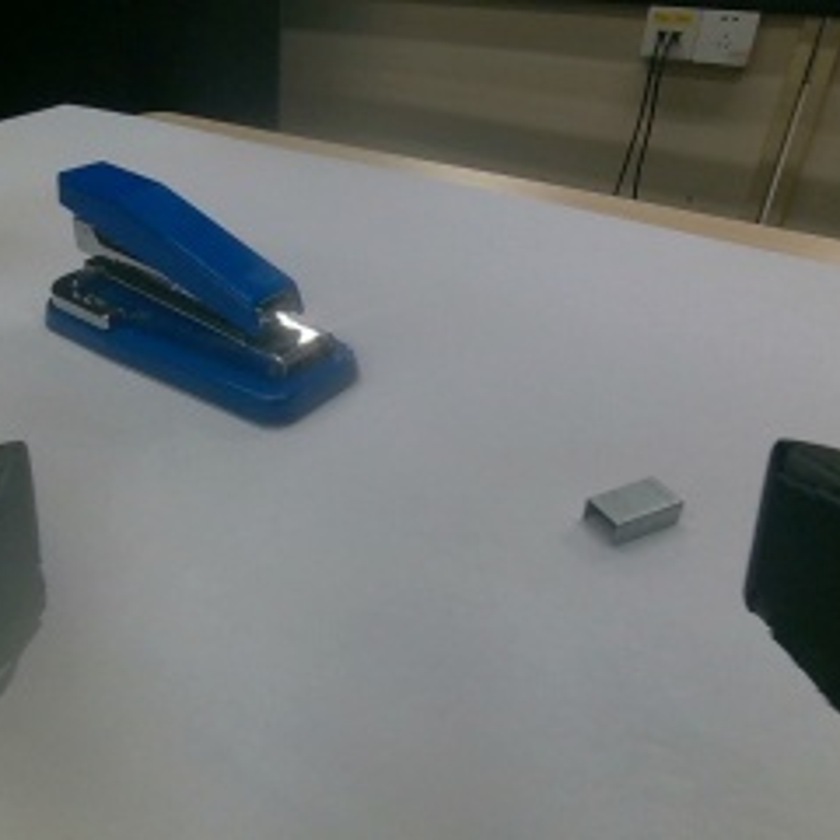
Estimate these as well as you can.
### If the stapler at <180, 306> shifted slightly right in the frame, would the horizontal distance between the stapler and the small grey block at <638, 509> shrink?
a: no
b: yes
b

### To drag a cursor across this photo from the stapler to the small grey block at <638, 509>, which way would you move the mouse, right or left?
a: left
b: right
b

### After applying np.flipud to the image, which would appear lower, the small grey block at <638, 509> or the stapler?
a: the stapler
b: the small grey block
a

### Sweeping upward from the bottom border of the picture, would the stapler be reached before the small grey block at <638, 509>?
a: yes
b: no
b

